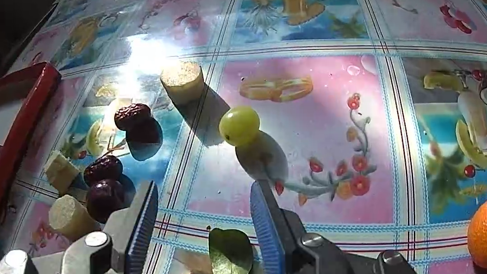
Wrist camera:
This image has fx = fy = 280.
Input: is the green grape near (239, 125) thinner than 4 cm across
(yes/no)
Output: Yes.
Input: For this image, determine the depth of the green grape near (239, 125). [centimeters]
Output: 16.5 cm.
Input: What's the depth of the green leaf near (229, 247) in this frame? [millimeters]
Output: 138 mm.
